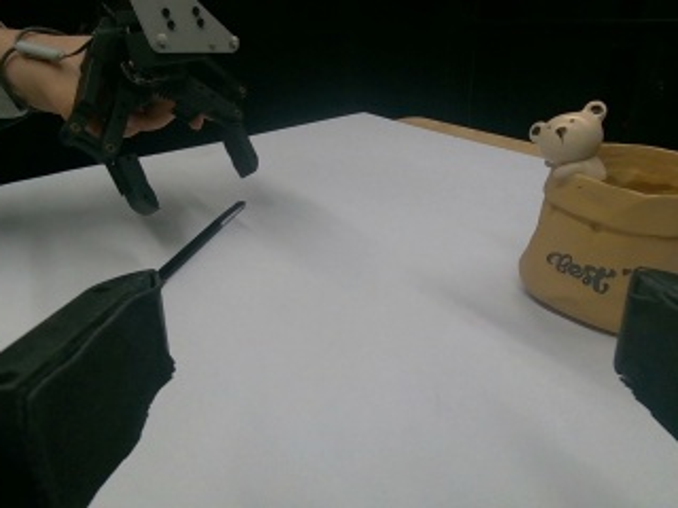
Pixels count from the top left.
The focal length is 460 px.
1. what depth is the spot at pixel (424,62) at
1: 71.2 centimeters
2: 151.0 centimeters
2
2. Does the spot at pixel (424,172) appear deeper in the image than the spot at pixel (70,102)?
1: No
2: Yes
2
3. depth of the spot at pixel (327,100)
1: 74.4 centimeters
2: 134.9 centimeters
2
4. Measure how much further back the spot at pixel (522,379) is relative to the spot at pixel (676,426).
1: 27.7 centimeters
2: 13.2 centimeters
3: 58.0 centimeters
2
5. I'm checking: the spot at pixel (111,407) further than 10 centimeters from the camera?
1: No
2: Yes
1
6. need distance the spot at pixel (424,62) to the spot at pixel (327,100)
1: 40.0 centimeters
2: 57.6 centimeters
1
